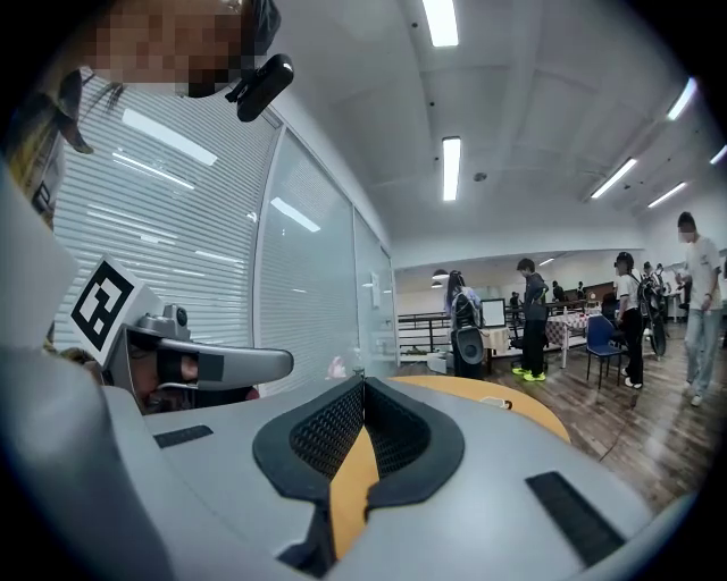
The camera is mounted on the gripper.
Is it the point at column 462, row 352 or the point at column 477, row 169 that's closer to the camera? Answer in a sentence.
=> Comparing the point at column 462, row 352 and the point at column 477, row 169, the smaller distance from the camera belongs to the point at column 462, row 352.
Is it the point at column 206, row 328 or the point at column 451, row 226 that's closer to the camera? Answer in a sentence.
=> Comparing the point at column 206, row 328 and the point at column 451, row 226, the smaller distance from the camera belongs to the point at column 206, row 328.
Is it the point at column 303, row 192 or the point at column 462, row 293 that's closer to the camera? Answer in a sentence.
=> Comparing the point at column 303, row 192 and the point at column 462, row 293, the smaller distance from the camera belongs to the point at column 303, row 192.
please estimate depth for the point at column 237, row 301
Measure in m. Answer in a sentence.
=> The camera is separated from the point at column 237, row 301 by 0.61m.
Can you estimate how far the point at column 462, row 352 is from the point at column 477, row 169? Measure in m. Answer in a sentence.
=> A straight line from the point at column 477, row 169 to the point at column 462, row 352 would be 3.27m long.
